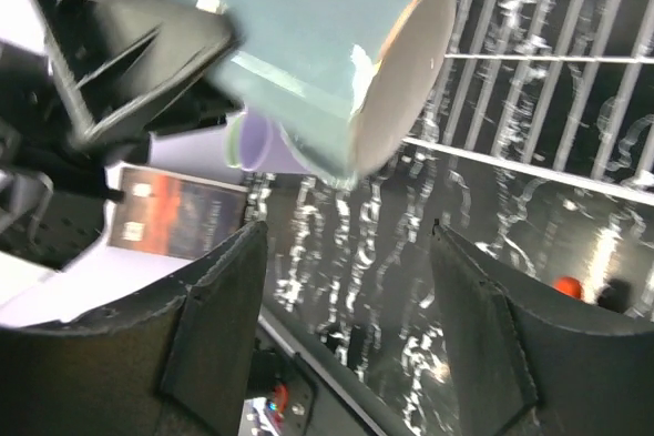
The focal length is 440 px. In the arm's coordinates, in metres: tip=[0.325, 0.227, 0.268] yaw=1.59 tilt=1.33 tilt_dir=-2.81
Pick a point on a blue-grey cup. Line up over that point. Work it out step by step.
Blue-grey cup: pixel (347, 29)
Going straight down, the gripper lands at: (630, 271)
Gap right in the image ≈ 0.015 m (measured in the arm's xy plane; from this camera angle, the point appears left of the landing spot)
Gap up in the image ≈ 0.068 m
Image right, in the arm's axes = (cos(yaw), sin(yaw)) = (cos(1.59), sin(1.59)) = (-0.019, 1.000)
Image up, in the arm's axes = (-sin(yaw), cos(yaw)) = (-1.000, -0.019)
Move = gap right × image right + gap up × image up = 0.015 × (-0.019, 1.000) + 0.068 × (-1.000, -0.019) = (-0.068, 0.014) m
Goal = tip + move = (0.325, 0.227) + (-0.068, 0.014) = (0.257, 0.241) m
Length of the move = √((-0.068)² + 0.014²) = 0.069 m
Lined up already (within 0.02 m)? 0.069 ≥ 0.02, so no
